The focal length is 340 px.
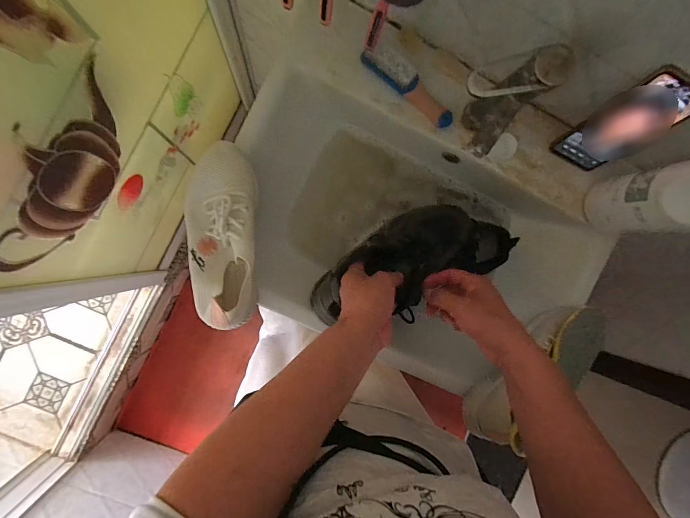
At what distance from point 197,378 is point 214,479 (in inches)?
48.65

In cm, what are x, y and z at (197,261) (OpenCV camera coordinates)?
(-19.6, 0.4, 45.5)

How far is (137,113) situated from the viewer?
56.9 centimetres

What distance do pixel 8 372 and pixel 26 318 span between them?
0.596 ft

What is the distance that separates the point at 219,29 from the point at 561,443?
2.772ft

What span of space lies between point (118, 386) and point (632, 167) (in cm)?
146.5

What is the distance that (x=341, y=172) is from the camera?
2.028 feet

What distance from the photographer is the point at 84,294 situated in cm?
66.4

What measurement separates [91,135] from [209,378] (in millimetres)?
1090

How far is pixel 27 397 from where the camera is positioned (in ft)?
3.525

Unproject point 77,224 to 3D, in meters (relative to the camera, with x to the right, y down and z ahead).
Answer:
(-0.431, -0.056, 0.550)

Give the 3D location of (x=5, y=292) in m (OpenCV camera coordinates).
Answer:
(-0.477, 0.047, 0.482)

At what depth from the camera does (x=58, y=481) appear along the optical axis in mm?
996

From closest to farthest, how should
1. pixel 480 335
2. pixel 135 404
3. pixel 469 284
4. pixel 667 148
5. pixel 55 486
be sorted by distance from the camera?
pixel 480 335, pixel 469 284, pixel 667 148, pixel 55 486, pixel 135 404

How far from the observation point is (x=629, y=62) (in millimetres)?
412

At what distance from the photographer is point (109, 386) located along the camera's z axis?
3.543ft

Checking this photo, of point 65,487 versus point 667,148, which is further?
point 65,487

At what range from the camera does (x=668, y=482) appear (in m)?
1.695

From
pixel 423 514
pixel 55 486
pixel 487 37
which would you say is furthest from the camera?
pixel 55 486

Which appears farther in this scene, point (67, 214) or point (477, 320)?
point (67, 214)

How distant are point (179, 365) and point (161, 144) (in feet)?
3.076

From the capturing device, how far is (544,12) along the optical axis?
39.2 cm

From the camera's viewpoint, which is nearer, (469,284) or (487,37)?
(469,284)
